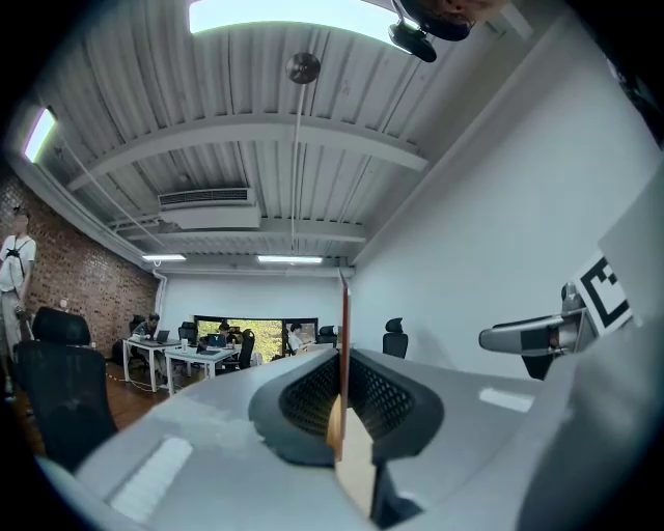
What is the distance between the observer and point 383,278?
244.3 cm

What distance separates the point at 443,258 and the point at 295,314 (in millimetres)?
3423

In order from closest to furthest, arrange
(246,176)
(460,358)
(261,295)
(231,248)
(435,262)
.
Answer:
(460,358) → (435,262) → (246,176) → (231,248) → (261,295)

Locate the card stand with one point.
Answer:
(346, 353)

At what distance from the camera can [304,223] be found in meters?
2.554

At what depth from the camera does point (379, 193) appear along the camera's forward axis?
6.879ft

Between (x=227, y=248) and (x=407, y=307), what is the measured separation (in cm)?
387.9

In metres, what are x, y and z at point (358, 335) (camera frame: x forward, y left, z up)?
(3.340, -0.492, -1.473)

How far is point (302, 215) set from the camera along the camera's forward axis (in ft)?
8.205

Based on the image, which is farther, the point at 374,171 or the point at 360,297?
the point at 360,297

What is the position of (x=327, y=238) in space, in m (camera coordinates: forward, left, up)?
(2.659, 0.156, 0.549)

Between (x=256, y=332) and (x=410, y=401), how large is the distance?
4.324m

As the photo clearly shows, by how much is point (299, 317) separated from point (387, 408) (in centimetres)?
400.2

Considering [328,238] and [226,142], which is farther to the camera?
[328,238]

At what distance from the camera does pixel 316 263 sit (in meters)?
3.962

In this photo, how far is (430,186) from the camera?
1.463 meters

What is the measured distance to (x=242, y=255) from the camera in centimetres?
358.5

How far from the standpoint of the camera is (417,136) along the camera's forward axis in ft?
4.098
